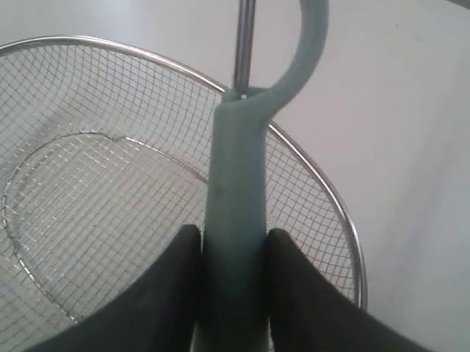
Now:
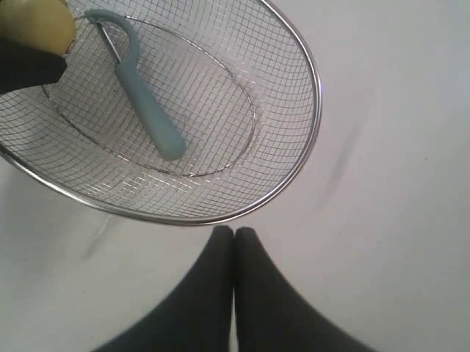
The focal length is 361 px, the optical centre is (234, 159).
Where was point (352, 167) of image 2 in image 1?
out of view
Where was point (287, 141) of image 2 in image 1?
hidden
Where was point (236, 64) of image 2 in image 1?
hidden
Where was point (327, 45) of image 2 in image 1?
[367, 188]
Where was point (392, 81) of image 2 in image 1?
[453, 243]
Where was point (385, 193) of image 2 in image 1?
out of view
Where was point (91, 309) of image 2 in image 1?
out of view
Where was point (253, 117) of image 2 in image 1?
hidden
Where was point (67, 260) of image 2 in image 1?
out of view
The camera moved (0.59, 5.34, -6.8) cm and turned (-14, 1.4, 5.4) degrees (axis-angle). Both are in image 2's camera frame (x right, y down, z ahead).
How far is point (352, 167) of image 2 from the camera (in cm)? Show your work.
Match in image 1: out of view, so can't triangulate
Depth ~ 32.4 cm
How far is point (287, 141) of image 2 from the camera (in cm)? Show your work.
Match in image 1: hidden, so can't triangulate
Depth ~ 32.9 cm
